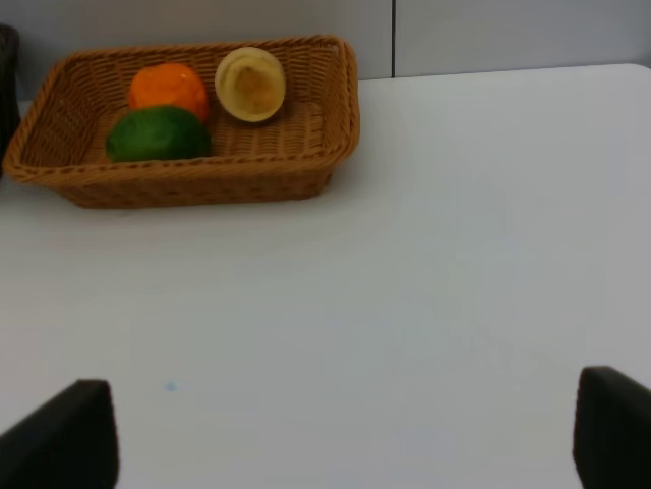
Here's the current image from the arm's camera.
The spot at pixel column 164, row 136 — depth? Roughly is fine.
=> The depth is 51 centimeters.
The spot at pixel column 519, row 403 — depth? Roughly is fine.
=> The depth is 39 centimeters.
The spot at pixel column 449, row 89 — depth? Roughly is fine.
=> The depth is 65 centimeters.
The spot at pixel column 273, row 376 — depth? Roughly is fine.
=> The depth is 41 centimeters.
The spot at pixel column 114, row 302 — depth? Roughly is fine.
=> The depth is 47 centimeters.
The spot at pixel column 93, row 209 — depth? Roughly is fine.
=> The depth is 55 centimeters.
